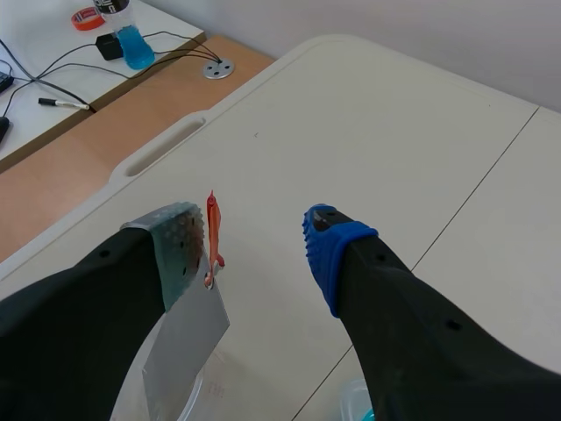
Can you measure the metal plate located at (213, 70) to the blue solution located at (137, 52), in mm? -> 187
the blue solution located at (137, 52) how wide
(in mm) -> 55
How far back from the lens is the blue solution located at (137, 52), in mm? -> 789
